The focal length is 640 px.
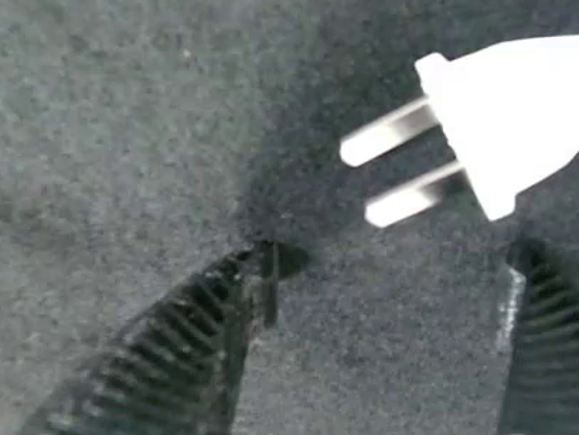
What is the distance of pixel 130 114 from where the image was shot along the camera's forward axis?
0.347 feet

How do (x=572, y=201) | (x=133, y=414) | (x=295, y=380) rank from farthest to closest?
(x=295, y=380)
(x=572, y=201)
(x=133, y=414)

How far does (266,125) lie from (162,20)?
2.3 cm

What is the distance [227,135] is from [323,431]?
0.077m

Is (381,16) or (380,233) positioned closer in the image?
(381,16)

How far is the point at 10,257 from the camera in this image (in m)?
0.126

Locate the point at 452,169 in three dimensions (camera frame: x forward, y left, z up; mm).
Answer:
(105, -27, 8)

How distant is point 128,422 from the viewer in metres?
0.089

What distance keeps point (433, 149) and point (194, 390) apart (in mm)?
53

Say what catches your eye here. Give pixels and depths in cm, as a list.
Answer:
- plug [542, 115]: 9.4 cm

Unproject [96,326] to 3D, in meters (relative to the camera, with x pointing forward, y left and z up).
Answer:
(0.135, 0.039, -0.022)

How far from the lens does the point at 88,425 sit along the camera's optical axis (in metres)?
0.088

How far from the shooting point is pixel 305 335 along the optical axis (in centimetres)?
13.2

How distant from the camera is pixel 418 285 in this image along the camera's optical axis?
0.123 meters

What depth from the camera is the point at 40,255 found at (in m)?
0.125

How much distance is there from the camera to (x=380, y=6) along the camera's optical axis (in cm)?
9.1

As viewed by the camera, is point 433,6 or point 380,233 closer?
point 433,6

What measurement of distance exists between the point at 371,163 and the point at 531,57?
1.19 inches
